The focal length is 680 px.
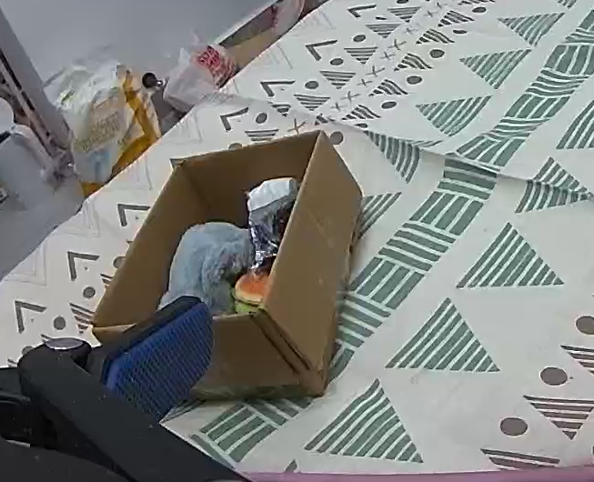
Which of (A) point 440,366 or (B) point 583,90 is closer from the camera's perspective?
(A) point 440,366

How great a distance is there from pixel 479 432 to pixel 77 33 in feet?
4.89

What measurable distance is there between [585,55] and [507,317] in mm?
327

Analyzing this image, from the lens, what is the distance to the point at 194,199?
628 mm

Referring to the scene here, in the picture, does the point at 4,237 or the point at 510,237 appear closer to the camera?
the point at 510,237

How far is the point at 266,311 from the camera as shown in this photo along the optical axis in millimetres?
421

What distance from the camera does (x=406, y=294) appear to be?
51.4cm

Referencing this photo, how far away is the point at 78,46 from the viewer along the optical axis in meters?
1.60

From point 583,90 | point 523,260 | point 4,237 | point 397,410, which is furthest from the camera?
point 4,237

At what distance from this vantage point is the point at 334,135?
68.1cm

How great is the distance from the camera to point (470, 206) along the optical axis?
1.798 ft

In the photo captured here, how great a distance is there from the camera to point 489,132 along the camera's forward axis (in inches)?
23.87

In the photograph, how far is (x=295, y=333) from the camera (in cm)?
44.3

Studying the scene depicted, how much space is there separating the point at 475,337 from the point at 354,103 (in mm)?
356

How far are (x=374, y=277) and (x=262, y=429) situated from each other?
15.3cm

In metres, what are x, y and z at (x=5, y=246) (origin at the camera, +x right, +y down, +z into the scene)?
(-0.761, 0.035, 1.660)

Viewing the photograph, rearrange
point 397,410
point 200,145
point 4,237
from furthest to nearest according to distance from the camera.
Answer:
point 4,237 > point 200,145 > point 397,410

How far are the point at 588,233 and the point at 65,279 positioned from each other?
20.76 inches

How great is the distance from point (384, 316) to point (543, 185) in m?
0.17

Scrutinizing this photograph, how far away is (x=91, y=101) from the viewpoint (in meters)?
1.49

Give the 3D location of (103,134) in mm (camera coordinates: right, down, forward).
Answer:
(-458, -234, 1533)

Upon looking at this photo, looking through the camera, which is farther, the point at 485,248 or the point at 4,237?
the point at 4,237

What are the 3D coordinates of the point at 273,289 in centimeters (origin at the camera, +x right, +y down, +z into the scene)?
(-1.5, 3.1, 43.1)
